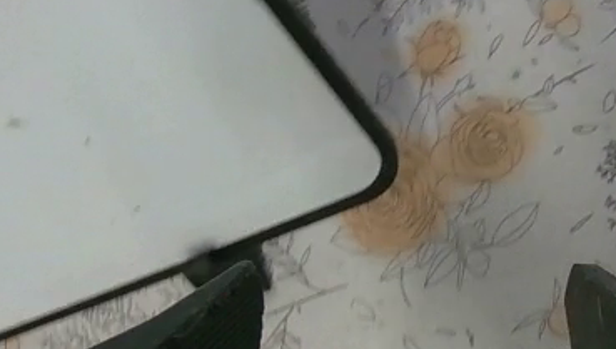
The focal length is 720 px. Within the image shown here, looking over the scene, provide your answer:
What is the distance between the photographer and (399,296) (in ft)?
0.856

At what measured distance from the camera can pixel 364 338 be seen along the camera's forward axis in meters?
0.266

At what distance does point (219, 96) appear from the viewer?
212mm

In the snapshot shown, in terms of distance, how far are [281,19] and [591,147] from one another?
112 mm

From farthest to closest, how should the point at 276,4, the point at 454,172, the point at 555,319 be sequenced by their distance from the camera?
the point at 454,172, the point at 555,319, the point at 276,4

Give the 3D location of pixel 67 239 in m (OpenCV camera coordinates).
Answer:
(-0.080, 0.022, 0.258)

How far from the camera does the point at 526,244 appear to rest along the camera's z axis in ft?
0.787

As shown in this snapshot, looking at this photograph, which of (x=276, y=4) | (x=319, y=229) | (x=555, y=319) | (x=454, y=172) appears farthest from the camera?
(x=319, y=229)

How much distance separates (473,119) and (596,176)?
1.88 inches

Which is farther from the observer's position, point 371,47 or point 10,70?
point 371,47

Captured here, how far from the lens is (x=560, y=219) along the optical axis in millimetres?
235

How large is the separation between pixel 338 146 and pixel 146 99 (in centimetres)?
5.7

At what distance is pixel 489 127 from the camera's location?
9.78 inches

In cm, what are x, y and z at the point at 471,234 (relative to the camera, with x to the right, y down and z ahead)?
(5.8, 2.1, 24.9)

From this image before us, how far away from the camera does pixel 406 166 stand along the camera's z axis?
0.263m

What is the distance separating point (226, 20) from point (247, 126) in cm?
3.7

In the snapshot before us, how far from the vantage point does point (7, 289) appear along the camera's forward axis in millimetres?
282

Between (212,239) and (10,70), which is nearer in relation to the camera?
(10,70)

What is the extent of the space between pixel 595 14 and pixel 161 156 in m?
0.149

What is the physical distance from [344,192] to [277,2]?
7.3cm

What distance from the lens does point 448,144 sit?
0.256 metres

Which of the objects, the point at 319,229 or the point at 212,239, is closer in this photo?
the point at 212,239

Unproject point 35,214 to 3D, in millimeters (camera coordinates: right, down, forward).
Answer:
(-87, 13, 249)
